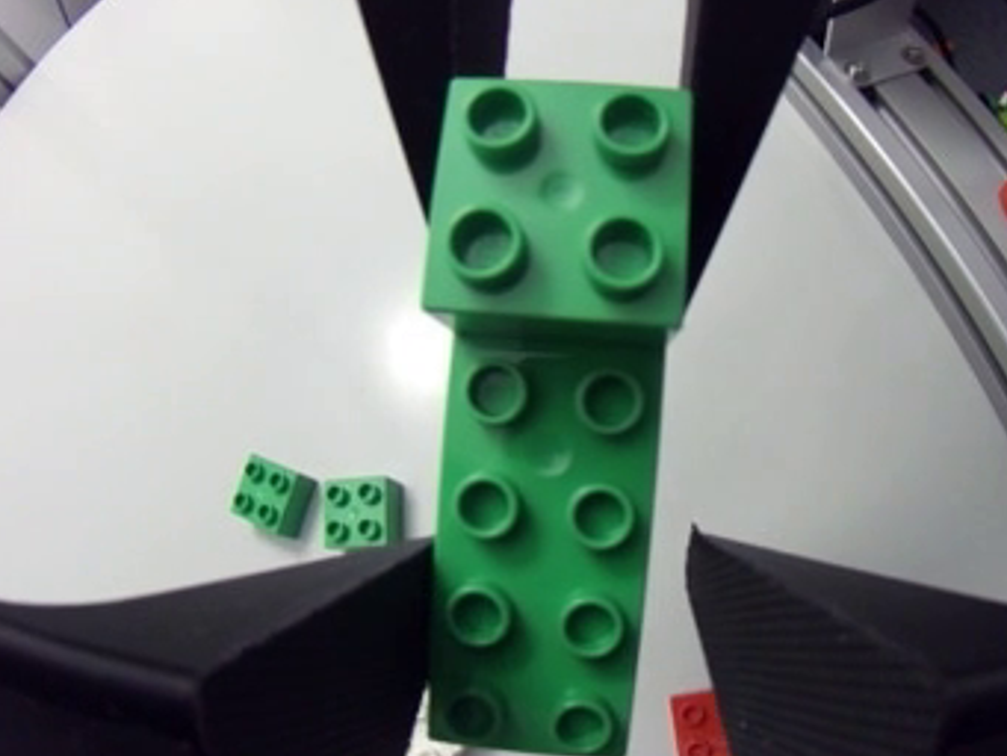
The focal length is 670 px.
Q1. From the camera's view, which side of the small green brick at (279, 491) faces away from the square green brick at (559, 184), left or right, so a sideways reach there won't hit the square green brick at (559, 184)?
A1. left

Q2. Always grabbing the leftmost remaining item in view, which of the small green brick at (279, 491) or the square green brick at (559, 184) gets picked second?
A2. the square green brick

